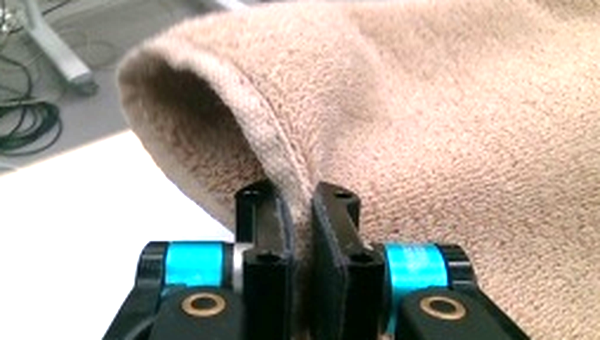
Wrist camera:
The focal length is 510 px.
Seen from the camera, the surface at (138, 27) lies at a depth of 1.69 m.
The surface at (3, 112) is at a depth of 1.36 m.
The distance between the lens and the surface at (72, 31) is 1.66 m.
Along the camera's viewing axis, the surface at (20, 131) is 1.31 m out.
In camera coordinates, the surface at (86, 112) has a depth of 1.37 m.
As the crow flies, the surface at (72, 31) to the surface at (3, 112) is 0.43 m.
